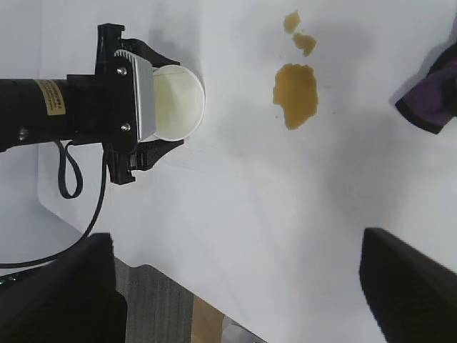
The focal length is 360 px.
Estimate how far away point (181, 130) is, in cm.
40.6
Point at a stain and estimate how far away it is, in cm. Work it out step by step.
Position in the image: (295, 83)
Opposite edges: (295, 64), (295, 128)
Span in the image = 128 − 64 = 64 px
Actual span ≈ 6.3 cm
Depth = focal length × actual span / span in the image = 360 × 6.3 / 64 = 35.4 cm
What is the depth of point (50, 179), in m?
0.71
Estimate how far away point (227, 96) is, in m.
0.41
